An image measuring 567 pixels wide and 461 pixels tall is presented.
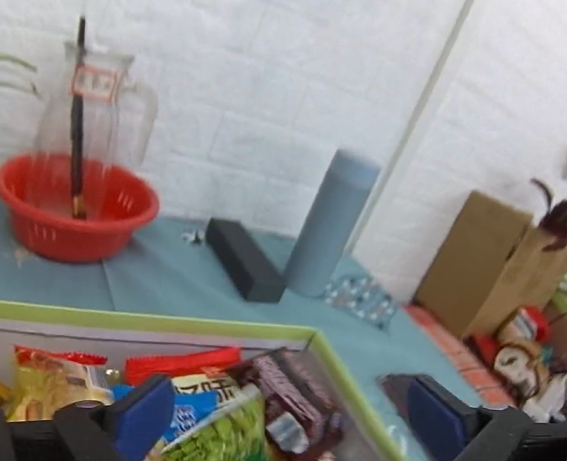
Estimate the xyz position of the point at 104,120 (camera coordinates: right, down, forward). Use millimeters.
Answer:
(-189, -120, 464)

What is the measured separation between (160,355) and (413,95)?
0.576m

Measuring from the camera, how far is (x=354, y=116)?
68.2 cm

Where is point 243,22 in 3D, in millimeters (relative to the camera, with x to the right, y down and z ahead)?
(-51, -263, 550)

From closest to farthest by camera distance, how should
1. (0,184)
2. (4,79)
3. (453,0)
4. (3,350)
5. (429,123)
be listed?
(3,350) → (0,184) → (4,79) → (453,0) → (429,123)

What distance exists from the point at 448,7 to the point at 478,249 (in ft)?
1.450

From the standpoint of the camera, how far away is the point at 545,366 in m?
0.746

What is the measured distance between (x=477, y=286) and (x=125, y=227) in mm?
643

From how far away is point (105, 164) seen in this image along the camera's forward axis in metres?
0.490

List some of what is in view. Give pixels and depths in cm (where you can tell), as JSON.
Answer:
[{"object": "red packet", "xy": [179, 362], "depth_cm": 29.0}, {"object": "green-rimmed cardboard box", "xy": [110, 320], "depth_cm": 27.4}, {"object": "black case", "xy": [245, 268], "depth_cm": 53.4}, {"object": "green pea packet", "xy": [233, 453], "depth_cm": 21.7}, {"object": "grey-blue bottle", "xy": [333, 221], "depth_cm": 55.8}, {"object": "glass pitcher", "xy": [95, 117]}]

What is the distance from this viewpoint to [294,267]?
1.932 feet

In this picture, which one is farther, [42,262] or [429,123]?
[429,123]

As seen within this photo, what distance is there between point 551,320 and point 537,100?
45.8 cm

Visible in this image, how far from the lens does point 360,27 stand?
2.004 ft

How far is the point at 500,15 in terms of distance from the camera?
2.218 ft

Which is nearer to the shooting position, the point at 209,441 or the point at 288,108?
the point at 209,441

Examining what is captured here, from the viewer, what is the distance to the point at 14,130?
50.1 cm

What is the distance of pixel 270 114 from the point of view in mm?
632
